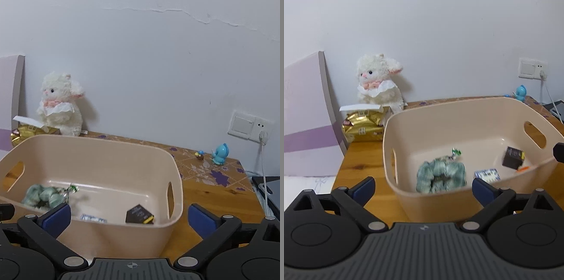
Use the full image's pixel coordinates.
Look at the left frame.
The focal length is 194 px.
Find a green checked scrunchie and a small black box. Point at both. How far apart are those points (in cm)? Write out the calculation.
Green checked scrunchie: at (43, 194), depth ~ 30.5 cm
Small black box: at (140, 214), depth ~ 32.6 cm
Difference in the image plane ~ 17.0 cm
Depth difference = 32.6 - 30.5 = 2.1 cm
Total distance = sqrt(difference in the image plane**2 + depth difference**2) = sqrt(17.0**2 + 2.1**2) = 17.1 cm
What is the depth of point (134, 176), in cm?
39.6
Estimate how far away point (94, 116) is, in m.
0.653
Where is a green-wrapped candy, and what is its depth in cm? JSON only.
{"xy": [72, 188], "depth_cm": 33.7}
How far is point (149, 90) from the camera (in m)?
0.578
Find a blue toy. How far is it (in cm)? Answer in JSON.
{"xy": [220, 155], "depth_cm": 56.0}
